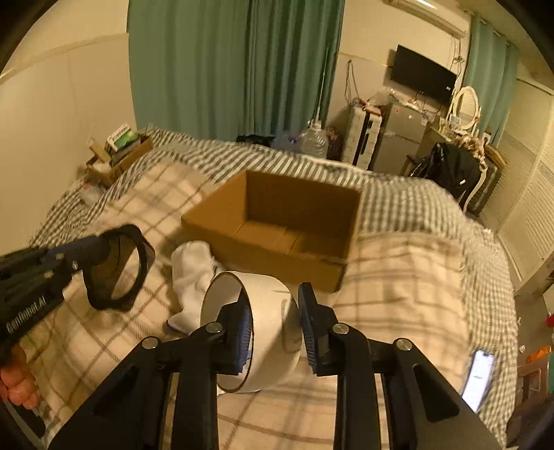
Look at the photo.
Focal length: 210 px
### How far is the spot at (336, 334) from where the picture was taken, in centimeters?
Roughly 7.3 cm from the viewpoint.

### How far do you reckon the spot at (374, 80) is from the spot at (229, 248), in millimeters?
Around 2269 mm, point to point.

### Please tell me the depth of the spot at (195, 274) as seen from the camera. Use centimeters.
I'd estimate 22.9 cm.

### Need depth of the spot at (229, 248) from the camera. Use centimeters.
The spot at (229, 248) sits about 24.8 cm away.

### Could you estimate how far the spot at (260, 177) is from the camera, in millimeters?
I'd estimate 390 mm.

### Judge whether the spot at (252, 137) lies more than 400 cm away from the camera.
No

